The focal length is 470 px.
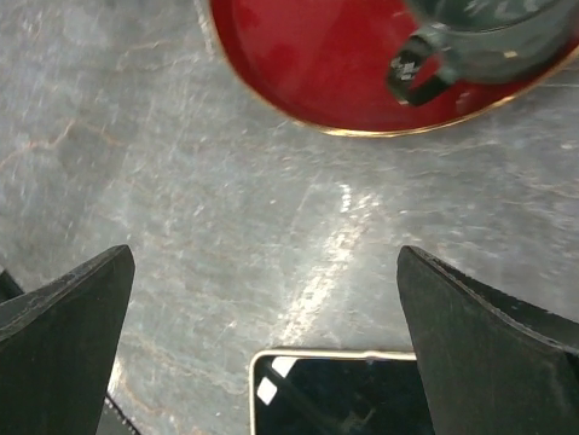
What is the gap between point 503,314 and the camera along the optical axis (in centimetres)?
9.4

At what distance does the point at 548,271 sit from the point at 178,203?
0.269 m

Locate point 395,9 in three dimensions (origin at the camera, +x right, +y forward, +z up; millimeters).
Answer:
(73, 321, 144)

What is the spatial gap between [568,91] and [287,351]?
23.7 cm

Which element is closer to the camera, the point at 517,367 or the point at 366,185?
the point at 517,367

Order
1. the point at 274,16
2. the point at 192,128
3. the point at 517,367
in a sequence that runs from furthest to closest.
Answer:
the point at 192,128 → the point at 274,16 → the point at 517,367

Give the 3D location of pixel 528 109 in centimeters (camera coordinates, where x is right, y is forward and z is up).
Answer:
(14.3, 28.4, 6.5)

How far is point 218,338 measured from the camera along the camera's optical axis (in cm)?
36.1

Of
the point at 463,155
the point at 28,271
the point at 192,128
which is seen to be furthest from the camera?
the point at 28,271

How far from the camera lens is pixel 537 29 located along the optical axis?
0.709ft

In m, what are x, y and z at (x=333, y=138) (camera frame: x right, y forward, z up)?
(0.031, 0.336, 0.057)

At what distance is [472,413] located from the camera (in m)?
0.101

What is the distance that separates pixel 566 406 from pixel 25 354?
0.089 metres

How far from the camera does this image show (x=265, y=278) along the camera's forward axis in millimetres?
349

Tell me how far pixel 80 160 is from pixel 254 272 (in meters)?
0.223

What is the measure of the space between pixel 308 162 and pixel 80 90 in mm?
267

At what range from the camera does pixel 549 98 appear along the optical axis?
279 mm

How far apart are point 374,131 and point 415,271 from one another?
0.595ft

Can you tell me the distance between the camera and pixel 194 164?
0.387 metres

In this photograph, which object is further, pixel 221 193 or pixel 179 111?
pixel 179 111

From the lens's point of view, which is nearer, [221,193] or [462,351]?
[462,351]

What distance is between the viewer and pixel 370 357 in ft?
0.982

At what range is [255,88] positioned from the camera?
1.124 ft
